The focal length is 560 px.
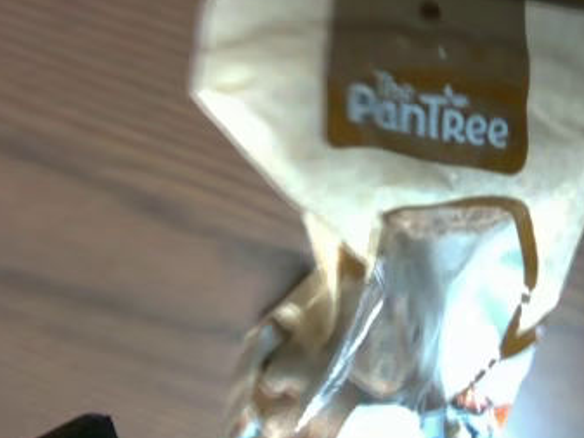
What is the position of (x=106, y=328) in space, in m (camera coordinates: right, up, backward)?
(-0.085, -0.051, -0.277)

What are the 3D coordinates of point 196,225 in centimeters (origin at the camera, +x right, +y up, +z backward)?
(-4.0, -0.3, -25.6)

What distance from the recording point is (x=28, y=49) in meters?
0.269

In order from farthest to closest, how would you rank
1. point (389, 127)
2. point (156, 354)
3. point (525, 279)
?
1. point (156, 354)
2. point (525, 279)
3. point (389, 127)

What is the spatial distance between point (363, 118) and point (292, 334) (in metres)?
0.090

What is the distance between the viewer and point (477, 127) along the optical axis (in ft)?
0.587

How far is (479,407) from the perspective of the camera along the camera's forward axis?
0.221 meters

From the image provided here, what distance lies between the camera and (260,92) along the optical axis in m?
0.191

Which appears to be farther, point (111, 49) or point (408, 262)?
point (111, 49)

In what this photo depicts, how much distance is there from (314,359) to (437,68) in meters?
0.110

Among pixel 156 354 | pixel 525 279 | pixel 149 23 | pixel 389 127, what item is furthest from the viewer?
pixel 156 354

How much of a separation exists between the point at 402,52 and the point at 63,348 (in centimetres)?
21.2

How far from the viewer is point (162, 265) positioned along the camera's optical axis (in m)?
0.264

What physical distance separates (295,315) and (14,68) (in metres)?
0.167

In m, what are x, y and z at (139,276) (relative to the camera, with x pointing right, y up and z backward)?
(-0.067, -0.026, -0.268)

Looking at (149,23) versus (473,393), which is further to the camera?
(149,23)

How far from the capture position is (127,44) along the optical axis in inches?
10.02

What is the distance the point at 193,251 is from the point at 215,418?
3.11 inches

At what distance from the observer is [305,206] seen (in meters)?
0.198

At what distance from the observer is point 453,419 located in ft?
0.732

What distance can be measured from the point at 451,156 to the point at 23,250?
0.681 feet

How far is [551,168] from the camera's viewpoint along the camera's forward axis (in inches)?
7.48
